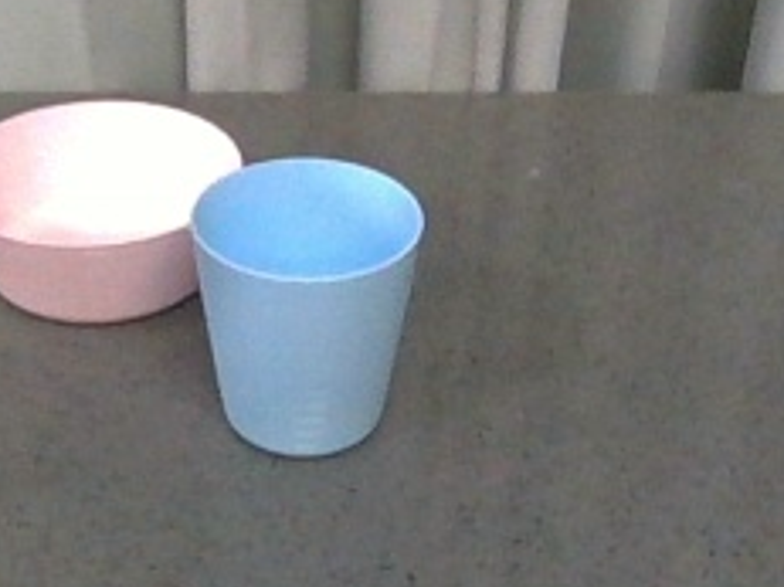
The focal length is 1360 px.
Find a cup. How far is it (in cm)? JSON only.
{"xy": [303, 242], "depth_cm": 48.5}
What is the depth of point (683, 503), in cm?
45.2
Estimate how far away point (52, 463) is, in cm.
46.8
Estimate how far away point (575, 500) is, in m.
0.453
